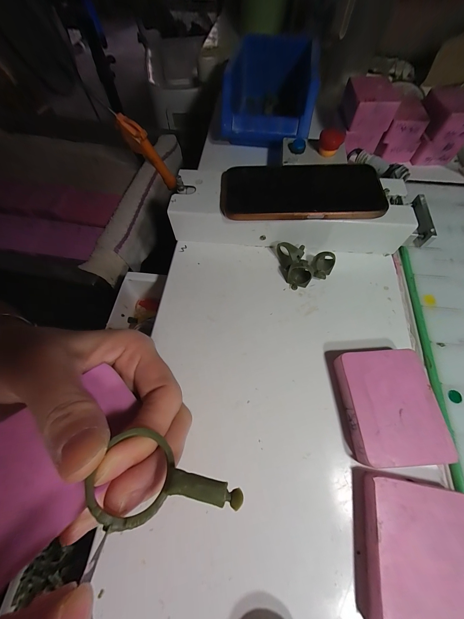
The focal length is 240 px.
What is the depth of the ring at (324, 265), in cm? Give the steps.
Endpoints: (323, 251), (323, 279)
Physical span ≈ 3.0 cm
Span in the image = 279 - 251 = 28 px
Distance = focal length · physical span / span in the image = 240 · 3.0 / 28 = 25.7 cm
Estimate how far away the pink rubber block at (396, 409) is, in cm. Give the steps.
Endpoints: (381, 350), (409, 466)
Physical span ≈ 9.9 cm
Span in the image = √((409 - 381)² + (466 - 350)²) = 119 px
Distance = focal length · physical span / span in the image = 240 · 9.9 / 119 = 20.0 cm
